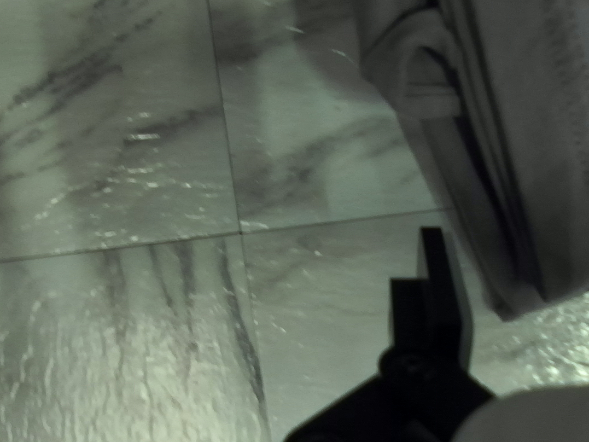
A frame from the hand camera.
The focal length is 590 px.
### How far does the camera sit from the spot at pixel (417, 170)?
19.6 centimetres.

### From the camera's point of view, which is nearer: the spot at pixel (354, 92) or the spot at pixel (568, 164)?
The spot at pixel (568, 164).

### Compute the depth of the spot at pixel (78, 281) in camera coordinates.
21.1 centimetres.

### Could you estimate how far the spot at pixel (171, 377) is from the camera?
20.8 centimetres.

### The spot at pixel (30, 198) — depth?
21.2 centimetres.

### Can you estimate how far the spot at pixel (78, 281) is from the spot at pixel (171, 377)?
4.5 centimetres.

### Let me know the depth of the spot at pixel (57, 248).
21.1 centimetres.

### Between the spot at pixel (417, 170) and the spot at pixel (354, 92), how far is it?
3.3 centimetres.

